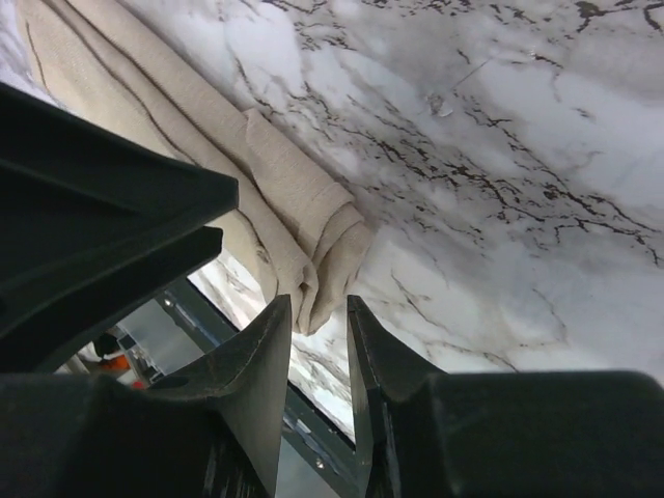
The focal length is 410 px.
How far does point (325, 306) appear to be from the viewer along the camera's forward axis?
0.633 ft

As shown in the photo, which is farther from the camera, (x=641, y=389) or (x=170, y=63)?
(x=170, y=63)

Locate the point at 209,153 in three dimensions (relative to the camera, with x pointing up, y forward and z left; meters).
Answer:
(0.045, 0.186, 0.058)

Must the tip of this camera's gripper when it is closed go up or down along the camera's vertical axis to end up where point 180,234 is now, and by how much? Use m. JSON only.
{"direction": "up", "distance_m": 0.025}

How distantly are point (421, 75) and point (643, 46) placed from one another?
0.174 feet

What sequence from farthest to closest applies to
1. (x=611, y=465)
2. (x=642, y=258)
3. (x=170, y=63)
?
(x=170, y=63)
(x=642, y=258)
(x=611, y=465)

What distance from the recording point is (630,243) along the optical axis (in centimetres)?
10.5

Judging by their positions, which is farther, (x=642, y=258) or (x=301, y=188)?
(x=301, y=188)

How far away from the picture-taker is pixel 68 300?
0.474 ft

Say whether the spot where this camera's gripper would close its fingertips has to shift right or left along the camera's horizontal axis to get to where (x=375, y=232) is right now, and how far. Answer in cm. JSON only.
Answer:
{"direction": "right", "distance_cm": 2.3}

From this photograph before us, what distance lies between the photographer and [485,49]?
0.103 metres

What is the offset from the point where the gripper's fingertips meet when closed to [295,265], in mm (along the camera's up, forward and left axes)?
(14, 15, 10)

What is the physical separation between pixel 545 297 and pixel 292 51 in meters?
0.122

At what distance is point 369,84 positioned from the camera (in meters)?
0.132

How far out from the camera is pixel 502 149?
0.114 m

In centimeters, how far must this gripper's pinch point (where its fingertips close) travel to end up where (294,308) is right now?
3.9

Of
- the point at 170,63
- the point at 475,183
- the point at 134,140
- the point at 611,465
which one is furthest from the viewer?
the point at 134,140

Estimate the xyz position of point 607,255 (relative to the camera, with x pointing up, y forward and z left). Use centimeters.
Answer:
(-0.1, 11.0, -7.5)

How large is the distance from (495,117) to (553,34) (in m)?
0.024

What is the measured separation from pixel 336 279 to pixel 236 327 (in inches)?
8.77

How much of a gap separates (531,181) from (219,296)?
0.287 metres

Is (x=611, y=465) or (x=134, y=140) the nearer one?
(x=611, y=465)

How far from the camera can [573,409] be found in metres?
0.032

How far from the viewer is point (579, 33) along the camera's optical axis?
0.089 meters

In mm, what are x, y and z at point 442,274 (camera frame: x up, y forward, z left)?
(-9, 157, -41)

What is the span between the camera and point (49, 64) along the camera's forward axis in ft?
0.788
